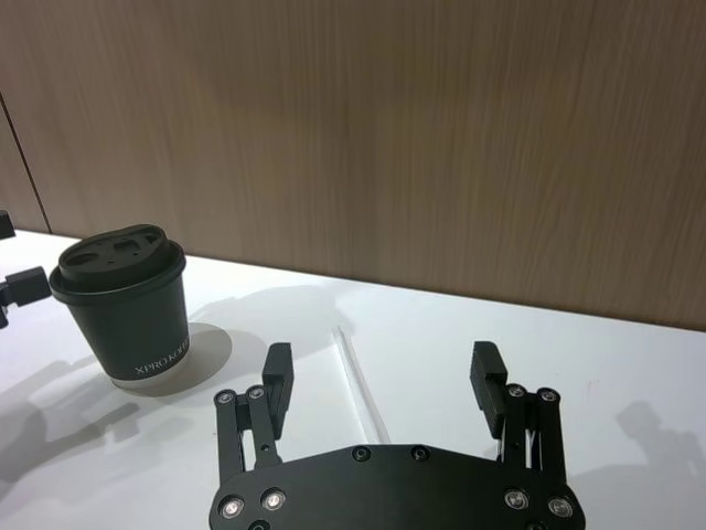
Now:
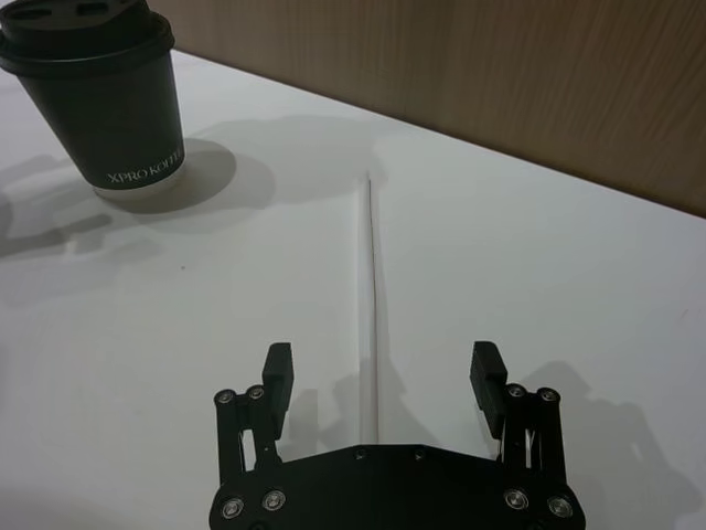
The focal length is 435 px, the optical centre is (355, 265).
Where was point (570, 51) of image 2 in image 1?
[463, 219]
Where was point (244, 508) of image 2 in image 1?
on the gripper
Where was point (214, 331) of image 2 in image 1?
hidden
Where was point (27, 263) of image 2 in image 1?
[71, 461]
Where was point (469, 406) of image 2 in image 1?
hidden
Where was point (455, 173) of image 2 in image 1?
[404, 314]
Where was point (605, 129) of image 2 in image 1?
[501, 265]
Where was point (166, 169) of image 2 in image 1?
[180, 354]
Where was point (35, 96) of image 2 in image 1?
[84, 318]
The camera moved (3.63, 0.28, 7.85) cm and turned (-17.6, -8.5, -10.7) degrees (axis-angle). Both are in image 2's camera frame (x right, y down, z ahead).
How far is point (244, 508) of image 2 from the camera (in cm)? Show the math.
In image 1: it moves with the camera, so can't triangulate
Depth ≈ 10.2 cm
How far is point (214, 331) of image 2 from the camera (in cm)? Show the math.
In image 1: hidden, so can't triangulate
Depth ≈ 21.7 cm
